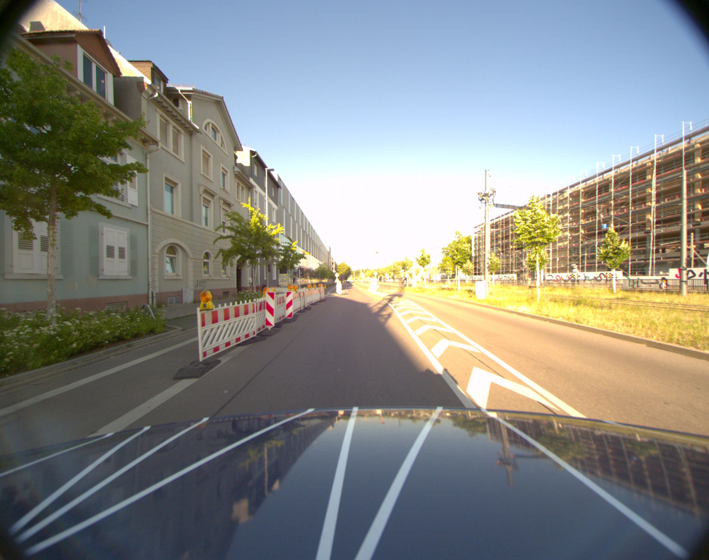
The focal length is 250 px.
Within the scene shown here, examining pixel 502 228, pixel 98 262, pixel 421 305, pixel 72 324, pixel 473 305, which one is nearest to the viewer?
pixel 72 324

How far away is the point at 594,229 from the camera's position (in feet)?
170

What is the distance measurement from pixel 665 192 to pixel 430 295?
4855 centimetres

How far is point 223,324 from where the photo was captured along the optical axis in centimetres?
527

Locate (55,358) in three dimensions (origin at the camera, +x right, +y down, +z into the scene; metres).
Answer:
(-5.74, 1.45, 4.76)

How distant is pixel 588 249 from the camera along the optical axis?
157 feet

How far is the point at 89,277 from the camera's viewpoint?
9636 mm

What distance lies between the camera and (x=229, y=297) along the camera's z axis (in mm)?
20883

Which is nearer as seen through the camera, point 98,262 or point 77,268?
point 77,268

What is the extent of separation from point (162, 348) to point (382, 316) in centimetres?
793

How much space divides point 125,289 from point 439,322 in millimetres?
13722

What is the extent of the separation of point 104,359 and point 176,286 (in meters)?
10.7

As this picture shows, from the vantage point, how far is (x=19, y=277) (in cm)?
758

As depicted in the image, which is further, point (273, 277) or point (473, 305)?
point (273, 277)

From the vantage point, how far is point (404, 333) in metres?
7.78

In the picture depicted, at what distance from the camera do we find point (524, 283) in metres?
38.9

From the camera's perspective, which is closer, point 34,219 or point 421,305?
point 34,219

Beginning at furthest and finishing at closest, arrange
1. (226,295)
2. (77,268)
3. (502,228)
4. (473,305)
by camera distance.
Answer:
(502,228)
(226,295)
(473,305)
(77,268)

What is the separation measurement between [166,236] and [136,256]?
237cm

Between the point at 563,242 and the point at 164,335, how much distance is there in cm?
6875

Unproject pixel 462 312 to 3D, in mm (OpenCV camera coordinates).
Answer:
(5258, 1444, 12264)

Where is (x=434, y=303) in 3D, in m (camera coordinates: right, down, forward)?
(5.39, 1.41, 17.05)

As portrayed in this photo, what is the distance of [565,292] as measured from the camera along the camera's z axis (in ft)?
93.1
